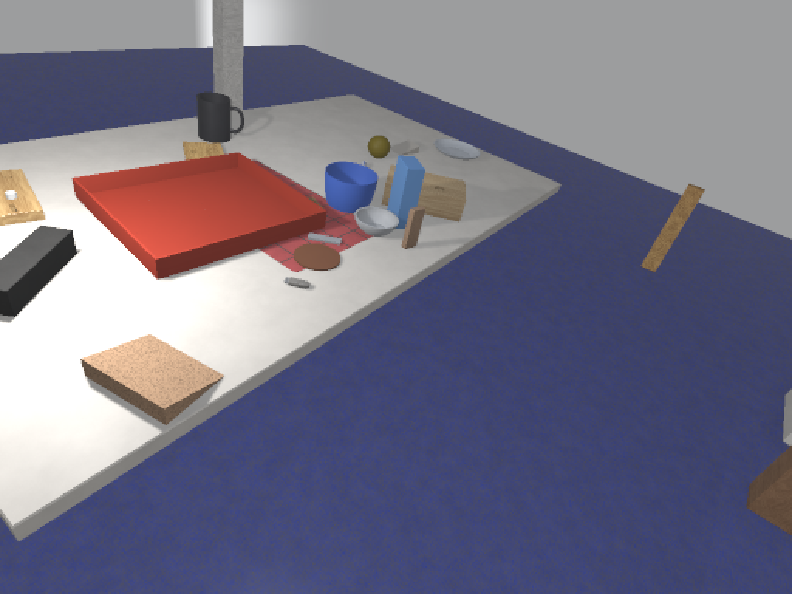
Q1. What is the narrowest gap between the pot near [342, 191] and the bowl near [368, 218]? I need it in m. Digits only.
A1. 0.020

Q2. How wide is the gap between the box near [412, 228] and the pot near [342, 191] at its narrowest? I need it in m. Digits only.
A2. 0.145

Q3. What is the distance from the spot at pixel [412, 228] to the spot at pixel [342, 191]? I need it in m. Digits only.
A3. 0.192

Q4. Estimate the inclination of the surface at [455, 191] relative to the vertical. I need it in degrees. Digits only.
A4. 88

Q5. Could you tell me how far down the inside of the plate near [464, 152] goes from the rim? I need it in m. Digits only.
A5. 0.017

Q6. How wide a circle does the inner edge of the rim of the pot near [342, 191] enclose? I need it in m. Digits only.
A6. 0.121

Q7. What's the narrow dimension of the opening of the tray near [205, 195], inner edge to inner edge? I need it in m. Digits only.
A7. 0.323

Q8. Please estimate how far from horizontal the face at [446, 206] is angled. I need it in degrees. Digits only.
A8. 89

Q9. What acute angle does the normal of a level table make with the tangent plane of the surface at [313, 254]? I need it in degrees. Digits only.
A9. 90

